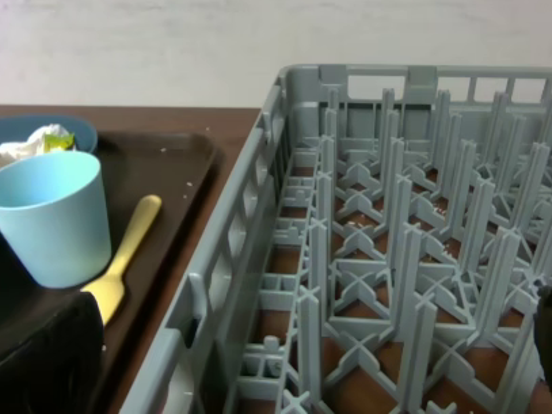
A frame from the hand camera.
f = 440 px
Q1. Need to know: does aligning with the spoon at pixel (106,287) require a leftward move of the jaws?
Options: Yes | No
A1. Yes

Q2. Do you know how far the fingertips are from the light blue cup at pixel (61,181)?
Options: 313 mm | 556 mm
A2. 313 mm

Q3. Can you tell me the distance from the gripper's fingers to the brown tray at pixel (155,163)?
Options: 689 mm | 1095 mm | 434 mm | 1740 mm
A3. 434 mm

